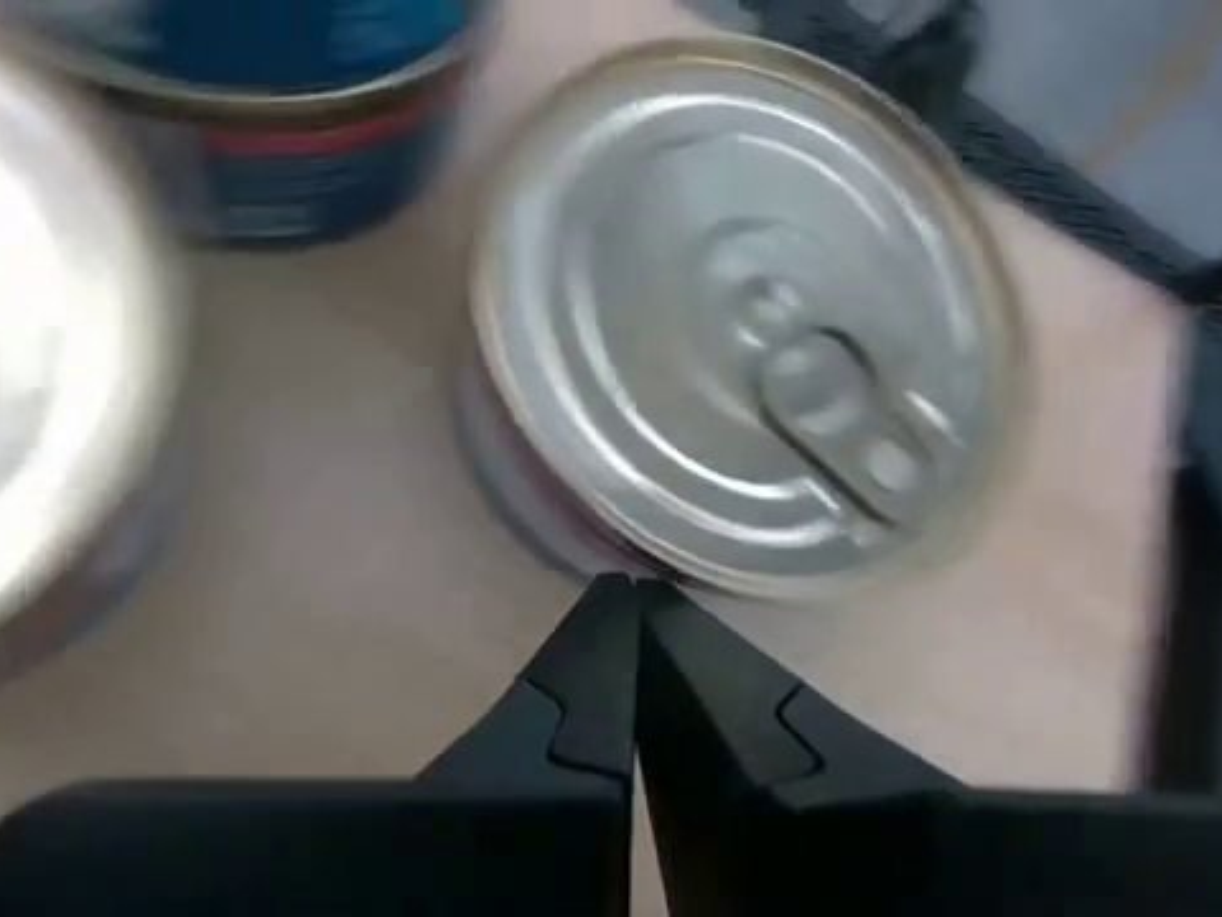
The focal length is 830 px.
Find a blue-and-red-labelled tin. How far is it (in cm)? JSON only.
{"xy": [240, 47], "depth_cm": 9.4}
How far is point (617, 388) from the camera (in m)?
0.108
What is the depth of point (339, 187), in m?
0.125
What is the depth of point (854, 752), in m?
0.062
